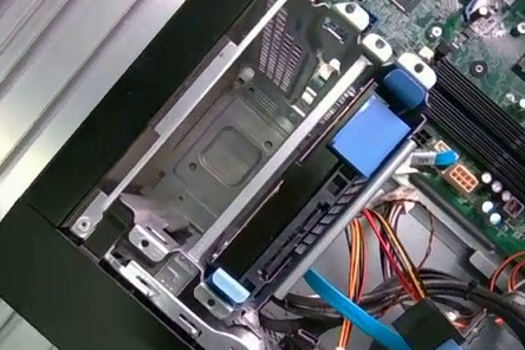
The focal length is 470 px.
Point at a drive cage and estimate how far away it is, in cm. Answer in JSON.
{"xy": [211, 162], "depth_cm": 34.1}
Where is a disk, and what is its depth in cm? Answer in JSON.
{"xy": [311, 222], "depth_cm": 19.4}
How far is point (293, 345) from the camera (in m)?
0.281
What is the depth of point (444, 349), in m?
0.132
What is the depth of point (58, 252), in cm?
17.7
